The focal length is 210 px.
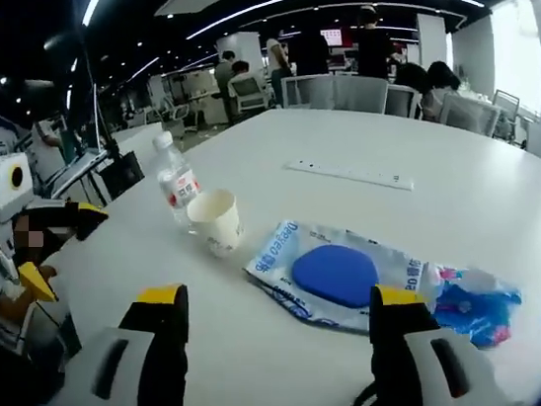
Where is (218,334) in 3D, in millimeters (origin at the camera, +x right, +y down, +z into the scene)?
(-61, 155, 206)

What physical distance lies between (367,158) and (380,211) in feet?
0.703

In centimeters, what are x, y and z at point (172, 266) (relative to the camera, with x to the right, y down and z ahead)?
(-15.9, 10.3, 30.2)

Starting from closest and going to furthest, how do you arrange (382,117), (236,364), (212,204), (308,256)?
(236,364) < (308,256) < (212,204) < (382,117)

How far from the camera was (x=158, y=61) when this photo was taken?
3.734m

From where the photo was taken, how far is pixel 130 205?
48.5 centimetres

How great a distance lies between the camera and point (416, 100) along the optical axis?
0.907 m

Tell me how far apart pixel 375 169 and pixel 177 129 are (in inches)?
169.98

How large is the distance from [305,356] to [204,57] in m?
5.598

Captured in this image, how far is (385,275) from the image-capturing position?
0.223m

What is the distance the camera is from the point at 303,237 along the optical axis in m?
0.293

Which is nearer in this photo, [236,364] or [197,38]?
[236,364]

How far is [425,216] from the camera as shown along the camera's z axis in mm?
291

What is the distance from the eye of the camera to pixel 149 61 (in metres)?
3.613

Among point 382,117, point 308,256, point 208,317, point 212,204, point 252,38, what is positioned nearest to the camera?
point 208,317

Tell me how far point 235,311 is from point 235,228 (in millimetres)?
117

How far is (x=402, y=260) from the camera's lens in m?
0.229

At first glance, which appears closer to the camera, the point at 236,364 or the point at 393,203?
the point at 236,364

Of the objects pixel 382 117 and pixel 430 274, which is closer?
pixel 430 274

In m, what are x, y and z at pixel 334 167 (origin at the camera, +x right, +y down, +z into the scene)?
(0.150, -0.083, 0.471)

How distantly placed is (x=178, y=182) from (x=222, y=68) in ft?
10.702

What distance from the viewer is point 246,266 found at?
0.268 meters

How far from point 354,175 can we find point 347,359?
36.4 cm
